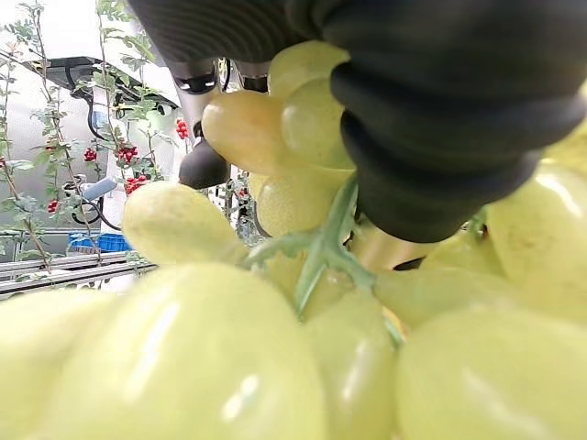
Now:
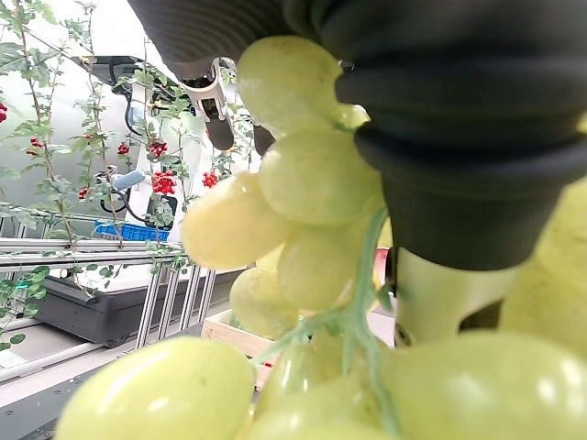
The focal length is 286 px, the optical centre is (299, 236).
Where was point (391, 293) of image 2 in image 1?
moved
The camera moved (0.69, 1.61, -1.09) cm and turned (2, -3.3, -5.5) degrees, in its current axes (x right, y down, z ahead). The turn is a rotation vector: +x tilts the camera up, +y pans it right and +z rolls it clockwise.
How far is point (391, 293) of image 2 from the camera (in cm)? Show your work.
Same point in image 1: it moved, so can't triangulate
Estimated depth ≈ 7.9 cm
